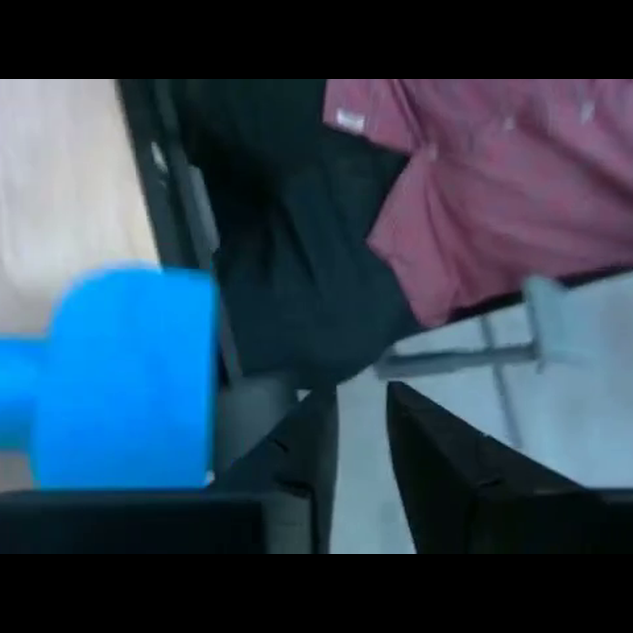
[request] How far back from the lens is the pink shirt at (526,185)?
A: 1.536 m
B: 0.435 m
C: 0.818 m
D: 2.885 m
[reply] B: 0.435 m
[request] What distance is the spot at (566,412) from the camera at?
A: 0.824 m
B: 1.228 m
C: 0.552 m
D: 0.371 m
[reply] B: 1.228 m
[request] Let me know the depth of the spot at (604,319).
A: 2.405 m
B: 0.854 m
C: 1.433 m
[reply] C: 1.433 m
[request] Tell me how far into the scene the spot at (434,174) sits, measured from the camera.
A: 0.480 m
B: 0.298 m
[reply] A: 0.480 m
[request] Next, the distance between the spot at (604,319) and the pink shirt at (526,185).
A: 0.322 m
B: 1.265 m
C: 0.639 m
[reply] B: 1.265 m
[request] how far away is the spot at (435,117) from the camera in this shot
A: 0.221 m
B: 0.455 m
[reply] B: 0.455 m
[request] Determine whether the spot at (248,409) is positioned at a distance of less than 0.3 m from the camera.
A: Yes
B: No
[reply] A: Yes
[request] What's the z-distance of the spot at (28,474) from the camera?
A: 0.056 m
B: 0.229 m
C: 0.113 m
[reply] C: 0.113 m
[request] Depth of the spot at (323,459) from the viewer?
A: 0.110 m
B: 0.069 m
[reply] B: 0.069 m
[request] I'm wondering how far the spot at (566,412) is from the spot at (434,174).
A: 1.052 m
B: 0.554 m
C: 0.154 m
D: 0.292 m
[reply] A: 1.052 m
